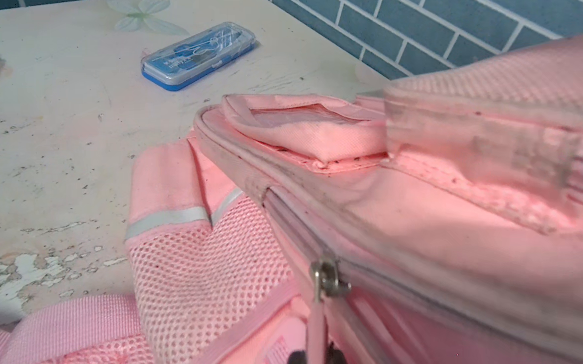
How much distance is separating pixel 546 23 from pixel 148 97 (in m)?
0.450

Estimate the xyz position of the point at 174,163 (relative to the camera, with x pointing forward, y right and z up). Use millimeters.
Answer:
(224, -75, 11)

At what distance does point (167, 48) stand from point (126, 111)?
0.323 feet

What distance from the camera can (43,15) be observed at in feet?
1.378

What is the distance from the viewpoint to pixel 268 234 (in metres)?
0.155

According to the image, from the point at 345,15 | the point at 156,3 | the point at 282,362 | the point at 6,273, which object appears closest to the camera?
the point at 282,362

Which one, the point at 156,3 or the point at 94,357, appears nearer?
the point at 94,357

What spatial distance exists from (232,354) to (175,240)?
63 millimetres

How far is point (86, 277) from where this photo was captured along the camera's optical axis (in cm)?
22.9

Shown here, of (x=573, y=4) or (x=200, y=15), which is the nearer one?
(x=573, y=4)

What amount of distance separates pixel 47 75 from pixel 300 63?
11.45 inches

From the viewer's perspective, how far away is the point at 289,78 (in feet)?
1.443

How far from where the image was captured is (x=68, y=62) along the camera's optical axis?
0.372m

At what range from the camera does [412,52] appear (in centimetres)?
48.6

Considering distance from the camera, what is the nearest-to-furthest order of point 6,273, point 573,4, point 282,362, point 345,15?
point 282,362 → point 6,273 → point 573,4 → point 345,15

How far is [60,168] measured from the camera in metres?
0.282

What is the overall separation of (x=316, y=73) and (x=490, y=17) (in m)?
0.227

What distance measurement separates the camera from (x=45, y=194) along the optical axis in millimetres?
264

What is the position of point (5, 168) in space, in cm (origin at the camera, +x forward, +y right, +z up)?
(27.2, -21.9, 1.0)

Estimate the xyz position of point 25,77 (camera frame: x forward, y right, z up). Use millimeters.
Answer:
(343, -259, 96)

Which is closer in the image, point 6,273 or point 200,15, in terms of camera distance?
point 6,273

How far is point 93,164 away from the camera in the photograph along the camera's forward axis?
0.950 ft

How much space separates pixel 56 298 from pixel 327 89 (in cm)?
34.6
